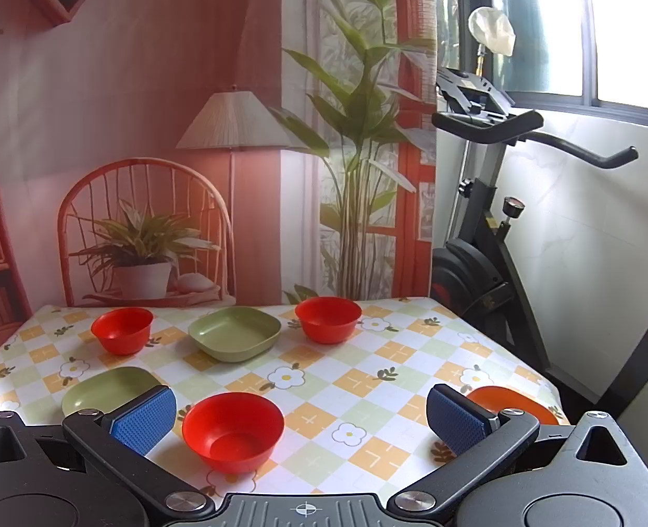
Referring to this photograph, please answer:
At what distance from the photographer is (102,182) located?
716mm

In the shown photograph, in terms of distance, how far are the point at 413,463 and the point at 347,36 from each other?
0.830 metres

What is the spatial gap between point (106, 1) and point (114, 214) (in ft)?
1.570

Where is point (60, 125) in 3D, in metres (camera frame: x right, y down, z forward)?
(-0.538, -0.300, 0.637)

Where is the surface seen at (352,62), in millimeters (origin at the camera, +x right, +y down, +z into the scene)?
(70, -455, 797)

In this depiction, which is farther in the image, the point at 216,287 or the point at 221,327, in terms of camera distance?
the point at 216,287

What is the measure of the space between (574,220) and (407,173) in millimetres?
516

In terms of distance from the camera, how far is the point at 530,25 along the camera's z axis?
1123 millimetres

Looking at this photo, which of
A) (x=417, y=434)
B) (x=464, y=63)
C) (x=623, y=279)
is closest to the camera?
(x=417, y=434)

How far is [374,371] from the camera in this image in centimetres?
58.5

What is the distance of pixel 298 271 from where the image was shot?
0.930m

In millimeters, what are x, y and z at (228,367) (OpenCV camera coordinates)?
(-149, 162, 585)

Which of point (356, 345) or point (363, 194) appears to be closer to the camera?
point (356, 345)

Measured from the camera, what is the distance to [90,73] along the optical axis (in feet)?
2.048

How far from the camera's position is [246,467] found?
14.61 inches

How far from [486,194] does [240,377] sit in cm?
73.2

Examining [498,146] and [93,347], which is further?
[498,146]

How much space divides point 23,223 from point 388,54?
3.008 ft

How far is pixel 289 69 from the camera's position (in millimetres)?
761

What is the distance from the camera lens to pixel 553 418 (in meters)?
0.426

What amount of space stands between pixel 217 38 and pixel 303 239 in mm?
494

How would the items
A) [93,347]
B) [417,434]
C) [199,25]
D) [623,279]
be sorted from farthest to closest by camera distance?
[623,279] → [199,25] → [93,347] → [417,434]

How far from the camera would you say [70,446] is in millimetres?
69
